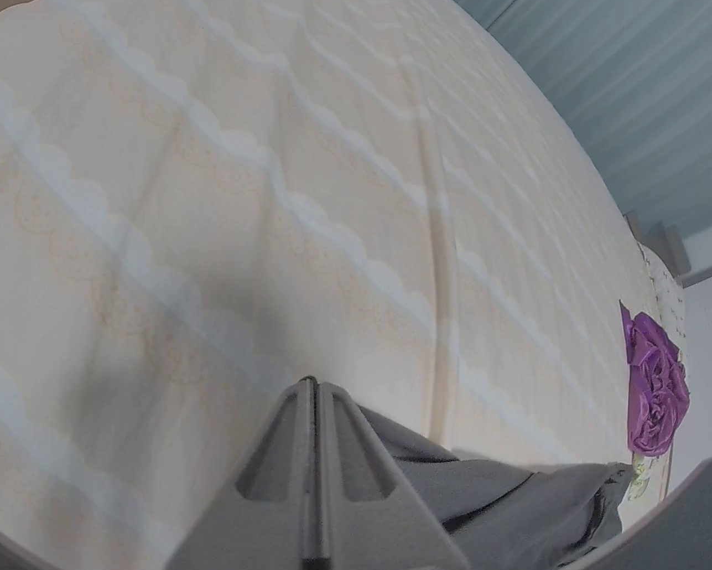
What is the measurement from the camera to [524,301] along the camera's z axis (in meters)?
0.24

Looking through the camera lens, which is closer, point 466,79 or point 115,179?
point 115,179

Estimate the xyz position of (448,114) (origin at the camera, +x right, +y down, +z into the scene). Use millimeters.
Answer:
(107, -181, 275)

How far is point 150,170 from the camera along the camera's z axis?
0.10 meters

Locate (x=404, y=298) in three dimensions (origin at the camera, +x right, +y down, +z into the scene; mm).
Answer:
(27, 8, 165)

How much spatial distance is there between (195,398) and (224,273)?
0.168 ft

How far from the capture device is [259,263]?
0.400 ft

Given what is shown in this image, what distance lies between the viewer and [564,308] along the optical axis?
0.981ft

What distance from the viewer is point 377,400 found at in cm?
13.8

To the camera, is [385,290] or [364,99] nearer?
[385,290]

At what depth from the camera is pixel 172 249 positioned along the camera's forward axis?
10.2 centimetres

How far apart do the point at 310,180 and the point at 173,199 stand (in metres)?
0.07

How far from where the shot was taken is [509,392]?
7.96 inches

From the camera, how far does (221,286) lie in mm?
110

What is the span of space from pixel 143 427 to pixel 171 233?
0.08m

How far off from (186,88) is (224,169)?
61 mm

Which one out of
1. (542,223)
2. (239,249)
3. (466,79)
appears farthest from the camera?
(466,79)

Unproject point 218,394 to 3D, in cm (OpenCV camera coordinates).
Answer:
(-5.1, 4.3, 10.0)

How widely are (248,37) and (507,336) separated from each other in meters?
0.30

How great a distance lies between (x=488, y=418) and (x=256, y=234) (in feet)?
0.61

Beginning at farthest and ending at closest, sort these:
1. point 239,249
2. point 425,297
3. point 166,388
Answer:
point 425,297, point 239,249, point 166,388

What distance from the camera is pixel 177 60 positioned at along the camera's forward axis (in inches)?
4.64

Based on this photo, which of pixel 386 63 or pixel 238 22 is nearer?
pixel 238 22
